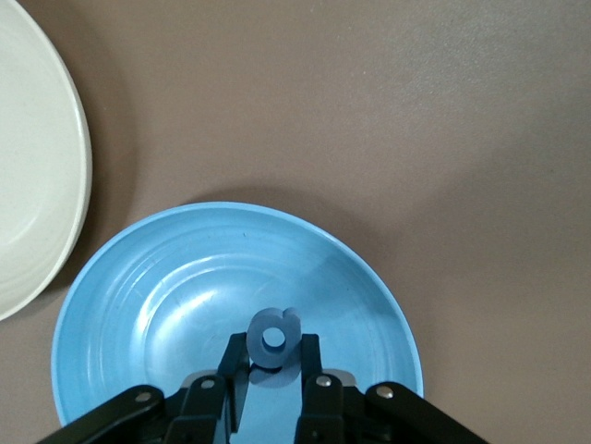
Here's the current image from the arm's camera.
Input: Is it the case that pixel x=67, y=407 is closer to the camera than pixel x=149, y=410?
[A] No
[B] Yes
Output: [A] No
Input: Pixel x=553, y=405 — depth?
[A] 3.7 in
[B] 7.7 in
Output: [B] 7.7 in
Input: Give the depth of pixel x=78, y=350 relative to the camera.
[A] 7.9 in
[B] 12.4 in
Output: [A] 7.9 in
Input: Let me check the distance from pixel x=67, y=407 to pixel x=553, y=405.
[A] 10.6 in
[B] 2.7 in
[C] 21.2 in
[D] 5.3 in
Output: [A] 10.6 in
